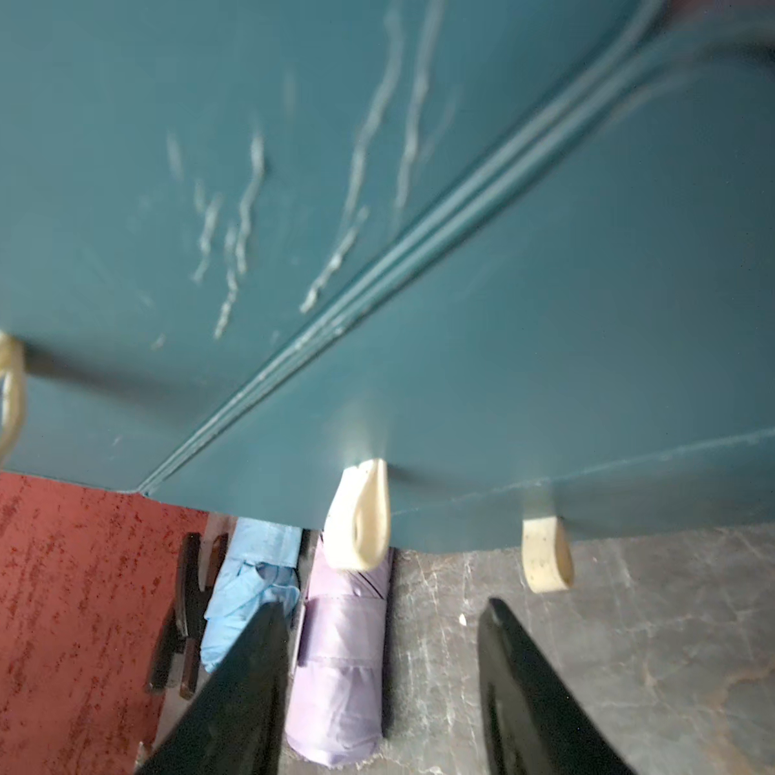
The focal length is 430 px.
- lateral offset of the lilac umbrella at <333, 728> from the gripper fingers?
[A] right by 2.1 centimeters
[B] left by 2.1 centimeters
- B
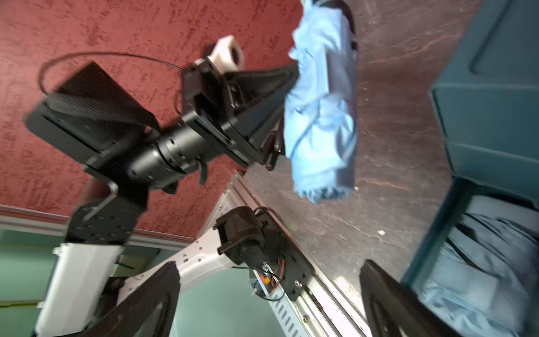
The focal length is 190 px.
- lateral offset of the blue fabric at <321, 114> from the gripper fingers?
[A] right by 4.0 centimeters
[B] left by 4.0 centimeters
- A
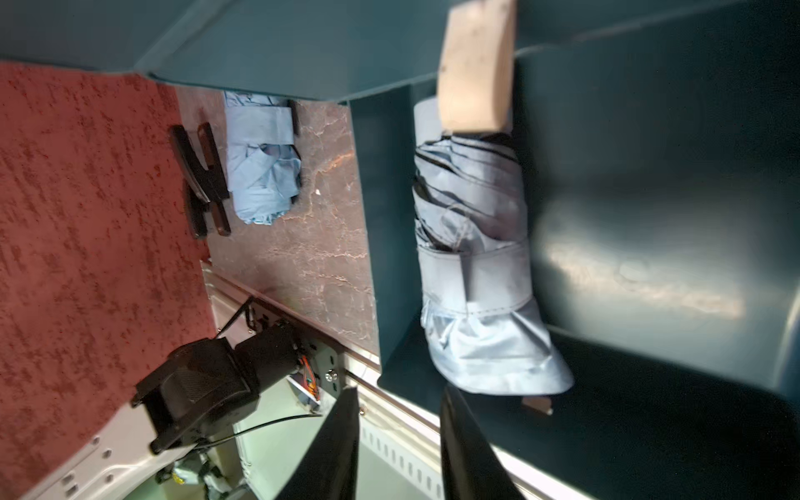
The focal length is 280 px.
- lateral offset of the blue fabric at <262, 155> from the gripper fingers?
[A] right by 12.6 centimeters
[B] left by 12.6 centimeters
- B
